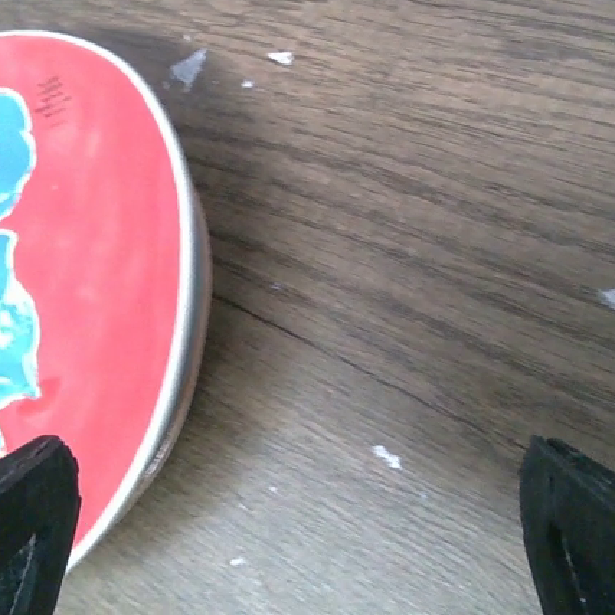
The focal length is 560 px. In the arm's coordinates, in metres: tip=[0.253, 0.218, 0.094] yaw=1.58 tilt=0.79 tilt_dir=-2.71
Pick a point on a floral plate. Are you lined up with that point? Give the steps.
Floral plate: at (22, 251)
Where the gripper would land if lowered straight down: (401, 451)
Error right in the image ≈ -0.137 m
Error up in the image ≈ 0.071 m
Image right, in the arm's axes = (cos(yaw), sin(yaw)) = (cos(1.58), sin(1.58)) = (-0.009, 1.000)
Image up, in the arm's axes = (-sin(yaw), cos(yaw)) = (-1.000, -0.009)
Move = error right * image right + error up * image up = -0.137 * (-0.009, 1.000) + 0.071 * (-1.000, -0.009) = (-0.070, -0.138) m
Goal = tip + move = (0.253, 0.218) + (-0.070, -0.138) = (0.183, 0.080) m
Length of the move = sqrt((-0.070)^2 + (-0.138)^2) = 0.155 m
Lined up (within 0.02 m)? 0.155 >= 0.02, so no
